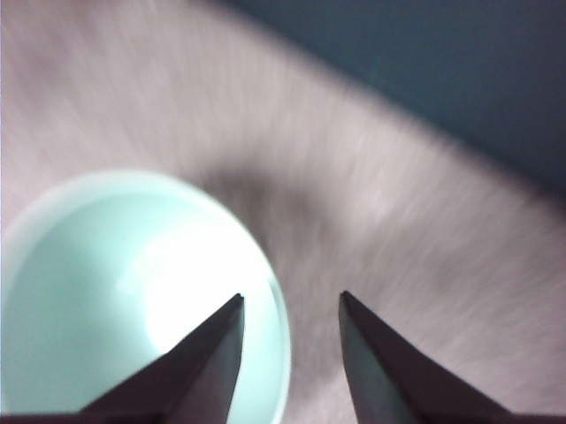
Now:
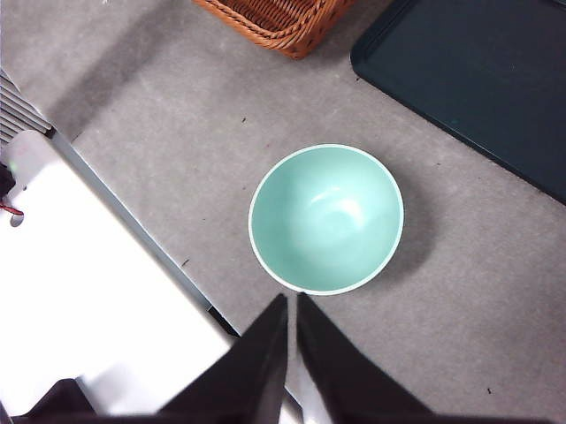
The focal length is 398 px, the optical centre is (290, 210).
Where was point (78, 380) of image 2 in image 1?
out of view
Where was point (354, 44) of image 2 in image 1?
out of view
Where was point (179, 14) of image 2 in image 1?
out of view
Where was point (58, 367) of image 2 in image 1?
out of view
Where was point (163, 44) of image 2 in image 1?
out of view
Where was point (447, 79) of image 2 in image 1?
out of view
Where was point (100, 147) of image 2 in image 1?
out of view
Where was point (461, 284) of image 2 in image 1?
hidden
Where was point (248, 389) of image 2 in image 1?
on the gripper
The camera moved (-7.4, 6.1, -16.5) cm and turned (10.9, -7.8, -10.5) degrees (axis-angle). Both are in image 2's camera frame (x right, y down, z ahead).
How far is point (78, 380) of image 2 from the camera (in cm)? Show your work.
Match in image 1: out of view, so can't triangulate
Depth ≈ 37.3 cm
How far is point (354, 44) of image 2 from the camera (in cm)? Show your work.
Match in image 1: out of view, so can't triangulate
Depth ≈ 39.9 cm
